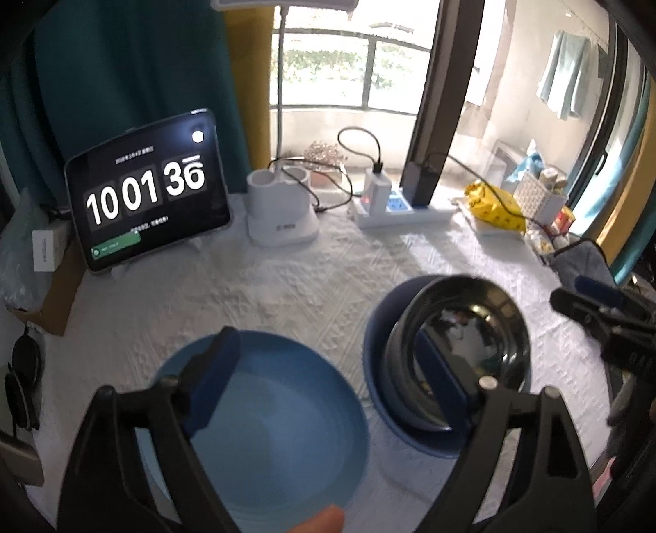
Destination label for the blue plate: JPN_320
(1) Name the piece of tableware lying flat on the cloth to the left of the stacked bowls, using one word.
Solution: Plate
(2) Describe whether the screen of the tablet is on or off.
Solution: The tablet's screen is on.
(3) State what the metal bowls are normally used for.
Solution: Holding or mixing food
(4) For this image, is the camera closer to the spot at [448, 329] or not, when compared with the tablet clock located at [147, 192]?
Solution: Yes.
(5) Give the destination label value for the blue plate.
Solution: The blue plate's destination label is JPN_320.
